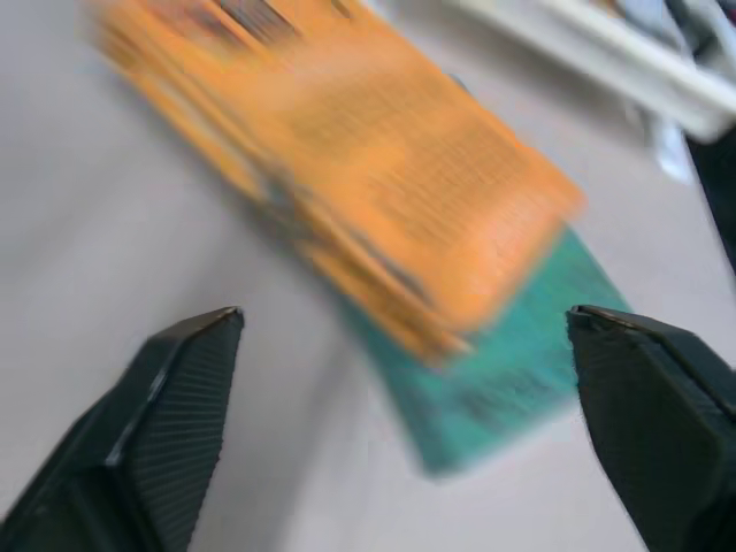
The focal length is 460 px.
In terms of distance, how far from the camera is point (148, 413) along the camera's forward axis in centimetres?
6.2

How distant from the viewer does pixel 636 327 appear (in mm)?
78

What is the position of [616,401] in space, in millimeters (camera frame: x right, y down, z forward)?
(46, 23, 80)

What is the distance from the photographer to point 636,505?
0.074 meters

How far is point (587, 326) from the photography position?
3.60 inches

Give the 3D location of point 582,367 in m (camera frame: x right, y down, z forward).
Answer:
(0.046, 0.019, 0.095)

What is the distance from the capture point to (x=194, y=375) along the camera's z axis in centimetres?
7.5

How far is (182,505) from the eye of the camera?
0.225ft

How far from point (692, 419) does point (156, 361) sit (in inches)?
3.06

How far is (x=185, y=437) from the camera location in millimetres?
70

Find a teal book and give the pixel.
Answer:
(507, 380)

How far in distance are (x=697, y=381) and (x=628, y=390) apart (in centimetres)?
1.3

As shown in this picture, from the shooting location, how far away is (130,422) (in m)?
0.060

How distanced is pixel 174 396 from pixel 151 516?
0.016 meters

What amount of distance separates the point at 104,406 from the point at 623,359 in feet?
0.271
